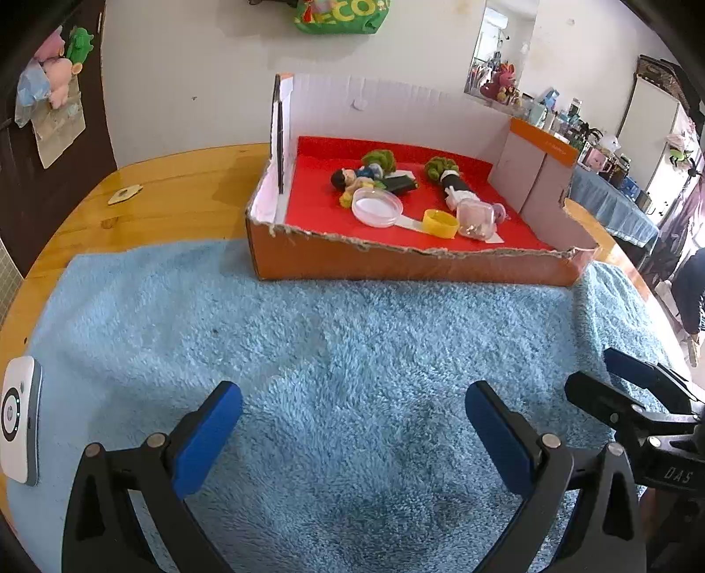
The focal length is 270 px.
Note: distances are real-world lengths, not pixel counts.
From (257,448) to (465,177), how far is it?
0.36 meters

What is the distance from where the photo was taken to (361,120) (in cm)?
25.2

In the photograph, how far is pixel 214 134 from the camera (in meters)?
0.93

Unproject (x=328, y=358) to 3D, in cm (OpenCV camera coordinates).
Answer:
(-1.2, 2.6, 13.2)

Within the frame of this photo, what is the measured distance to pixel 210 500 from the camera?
0.08 m

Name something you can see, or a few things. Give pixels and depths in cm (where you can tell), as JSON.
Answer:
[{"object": "clear lid", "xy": [377, 206]}, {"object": "blue towel", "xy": [352, 352], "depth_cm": 13.6}, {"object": "yellow cap", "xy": [441, 223], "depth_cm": 19.6}, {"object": "cardboard box", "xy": [397, 264], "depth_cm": 14.5}, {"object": "desk", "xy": [176, 193], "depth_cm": 23.2}]

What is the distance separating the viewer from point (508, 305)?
0.558ft

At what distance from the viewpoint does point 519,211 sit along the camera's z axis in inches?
10.41

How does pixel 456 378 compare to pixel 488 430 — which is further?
pixel 456 378

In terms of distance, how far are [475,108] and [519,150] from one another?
0.244 feet

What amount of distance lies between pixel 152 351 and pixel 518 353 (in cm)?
21.8

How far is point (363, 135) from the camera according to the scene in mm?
267

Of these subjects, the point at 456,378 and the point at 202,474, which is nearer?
the point at 202,474

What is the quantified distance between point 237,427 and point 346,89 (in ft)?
1.03

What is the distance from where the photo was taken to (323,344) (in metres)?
0.14

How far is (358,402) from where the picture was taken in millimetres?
120

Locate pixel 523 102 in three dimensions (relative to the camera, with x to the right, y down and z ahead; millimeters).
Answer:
(776, -930, 782)

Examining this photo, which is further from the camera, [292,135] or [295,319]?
[292,135]
